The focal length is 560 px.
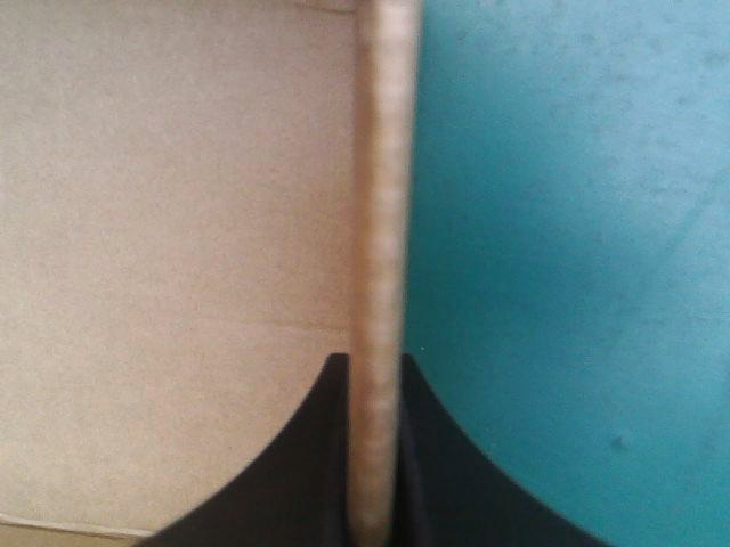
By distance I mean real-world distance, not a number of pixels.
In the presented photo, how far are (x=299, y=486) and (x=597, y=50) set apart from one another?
0.395 ft

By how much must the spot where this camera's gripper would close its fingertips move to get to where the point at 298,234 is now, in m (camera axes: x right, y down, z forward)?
(-0.020, -0.036, 0.037)

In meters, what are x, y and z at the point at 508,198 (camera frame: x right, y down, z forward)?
(0.039, -0.013, 0.152)

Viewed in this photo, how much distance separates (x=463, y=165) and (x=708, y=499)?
115 millimetres

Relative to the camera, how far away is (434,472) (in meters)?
0.076

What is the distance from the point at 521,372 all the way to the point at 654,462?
43 millimetres

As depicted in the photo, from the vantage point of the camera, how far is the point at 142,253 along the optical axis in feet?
0.545

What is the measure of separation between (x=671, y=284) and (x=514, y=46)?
0.239ft

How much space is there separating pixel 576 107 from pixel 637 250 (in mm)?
40

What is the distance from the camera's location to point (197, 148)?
157 mm

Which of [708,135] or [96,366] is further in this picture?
[96,366]

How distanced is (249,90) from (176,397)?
9.6cm

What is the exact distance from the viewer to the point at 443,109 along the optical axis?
15.0 centimetres

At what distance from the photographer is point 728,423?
150 millimetres

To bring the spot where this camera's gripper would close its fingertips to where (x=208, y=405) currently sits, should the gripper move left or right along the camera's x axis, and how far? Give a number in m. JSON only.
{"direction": "left", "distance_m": 0.050}

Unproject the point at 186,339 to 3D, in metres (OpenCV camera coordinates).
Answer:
(-0.054, 0.028, 0.171)

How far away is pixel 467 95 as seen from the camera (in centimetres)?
14.8

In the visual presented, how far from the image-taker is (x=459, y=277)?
0.527 feet

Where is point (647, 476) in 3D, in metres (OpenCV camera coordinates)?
(0.080, 0.065, 0.160)

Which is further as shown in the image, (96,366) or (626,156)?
(96,366)

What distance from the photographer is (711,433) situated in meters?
0.152

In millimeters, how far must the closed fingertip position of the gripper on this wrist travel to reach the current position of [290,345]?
51

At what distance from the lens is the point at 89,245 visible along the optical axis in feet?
0.550

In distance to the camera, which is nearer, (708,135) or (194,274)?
(708,135)

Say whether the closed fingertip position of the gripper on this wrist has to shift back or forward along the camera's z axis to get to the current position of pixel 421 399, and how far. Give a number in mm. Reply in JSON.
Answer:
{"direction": "back", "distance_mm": 25}
